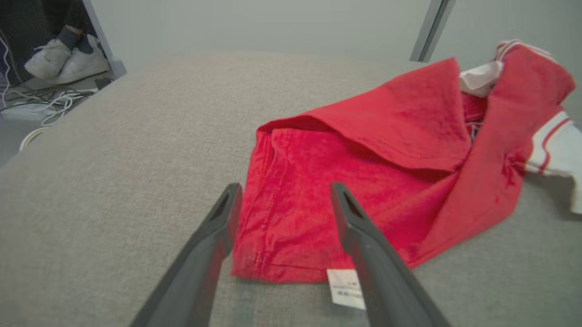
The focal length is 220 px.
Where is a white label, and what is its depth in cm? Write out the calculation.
Pixel: (344, 282)
Endpoints: (342, 269), (349, 306)
Apparent size = sqrt((349 - 342)^2 + (306 - 269)^2) = 38 px
True size ≈ 2.1 cm
Distance = focal length * true size / apparent size = 220 * 2.1 / 38 = 12.2 cm
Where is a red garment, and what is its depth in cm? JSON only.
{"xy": [383, 142], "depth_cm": 18.4}
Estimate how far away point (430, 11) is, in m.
0.476
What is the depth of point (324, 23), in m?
0.500
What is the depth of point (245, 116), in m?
0.232
